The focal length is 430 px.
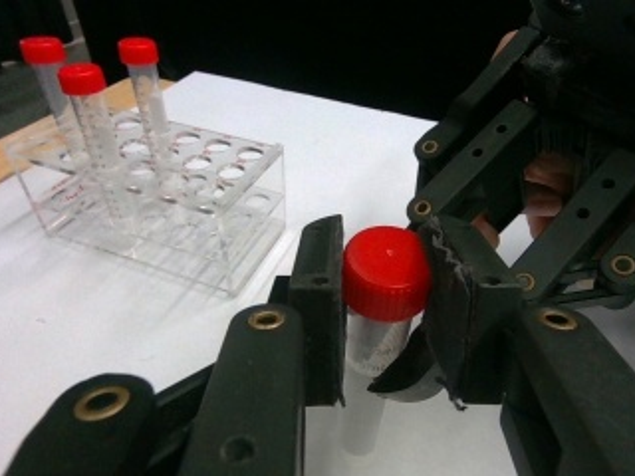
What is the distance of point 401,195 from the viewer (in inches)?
14.68

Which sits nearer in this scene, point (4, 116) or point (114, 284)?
point (114, 284)

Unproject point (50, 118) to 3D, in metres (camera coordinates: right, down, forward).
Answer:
(-0.297, -0.134, 0.498)

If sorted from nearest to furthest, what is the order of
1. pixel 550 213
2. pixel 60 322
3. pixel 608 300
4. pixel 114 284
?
pixel 608 300 → pixel 550 213 → pixel 60 322 → pixel 114 284

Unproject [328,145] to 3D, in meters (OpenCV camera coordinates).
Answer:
(0.012, -0.093, 0.435)

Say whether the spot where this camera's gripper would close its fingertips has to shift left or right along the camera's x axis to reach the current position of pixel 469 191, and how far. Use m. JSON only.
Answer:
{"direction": "right", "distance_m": 0.029}

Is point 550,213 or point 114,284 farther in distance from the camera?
point 114,284

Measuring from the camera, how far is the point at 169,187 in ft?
0.849

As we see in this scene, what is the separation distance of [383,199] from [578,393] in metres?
0.324

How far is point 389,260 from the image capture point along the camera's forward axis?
0.278 feet

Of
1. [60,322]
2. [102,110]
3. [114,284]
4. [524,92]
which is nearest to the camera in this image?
[524,92]

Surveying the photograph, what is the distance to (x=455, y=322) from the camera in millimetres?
76

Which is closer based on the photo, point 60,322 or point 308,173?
point 60,322

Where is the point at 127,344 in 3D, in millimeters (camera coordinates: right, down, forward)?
(-109, 62, 257)

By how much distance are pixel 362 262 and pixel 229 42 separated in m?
1.230

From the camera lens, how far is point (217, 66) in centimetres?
127.1

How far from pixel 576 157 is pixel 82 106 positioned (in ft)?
0.785

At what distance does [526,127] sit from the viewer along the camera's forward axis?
0.126 m

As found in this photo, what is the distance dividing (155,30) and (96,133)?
50.70 inches

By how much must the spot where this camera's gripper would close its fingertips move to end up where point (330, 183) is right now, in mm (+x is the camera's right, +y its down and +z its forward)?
(-5, -56, 273)

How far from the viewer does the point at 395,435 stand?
0.712 feet

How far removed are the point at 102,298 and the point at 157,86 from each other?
141 millimetres

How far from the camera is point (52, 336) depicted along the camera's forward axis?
0.854ft

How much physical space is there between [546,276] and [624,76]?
60 mm

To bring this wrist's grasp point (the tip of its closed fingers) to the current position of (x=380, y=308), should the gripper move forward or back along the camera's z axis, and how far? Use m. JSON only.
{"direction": "back", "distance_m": 0.029}

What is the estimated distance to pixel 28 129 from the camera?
47.9 cm

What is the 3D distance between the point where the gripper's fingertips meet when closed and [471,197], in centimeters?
4.2
